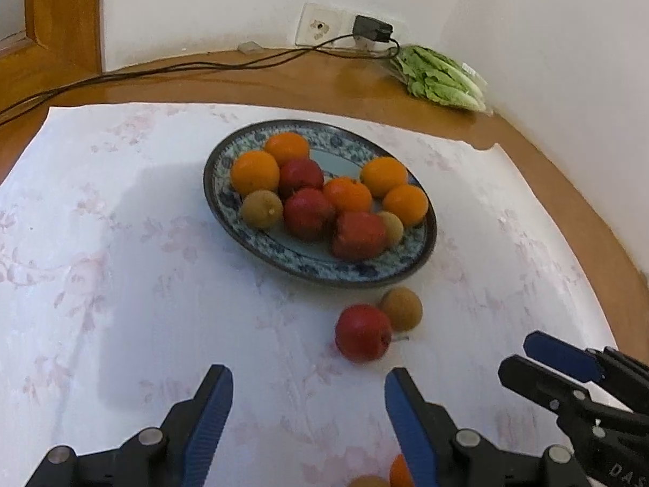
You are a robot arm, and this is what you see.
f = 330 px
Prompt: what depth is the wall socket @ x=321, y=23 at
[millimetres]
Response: 453 millimetres.

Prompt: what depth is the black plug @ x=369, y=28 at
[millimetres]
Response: 459 millimetres.

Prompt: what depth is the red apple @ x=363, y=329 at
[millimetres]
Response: 165 millimetres.

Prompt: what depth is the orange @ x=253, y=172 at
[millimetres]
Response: 200 millimetres.

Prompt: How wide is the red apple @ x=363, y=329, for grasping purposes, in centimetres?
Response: 3.0 centimetres.

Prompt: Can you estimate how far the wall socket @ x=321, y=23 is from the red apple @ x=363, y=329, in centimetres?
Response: 57.5 centimetres.

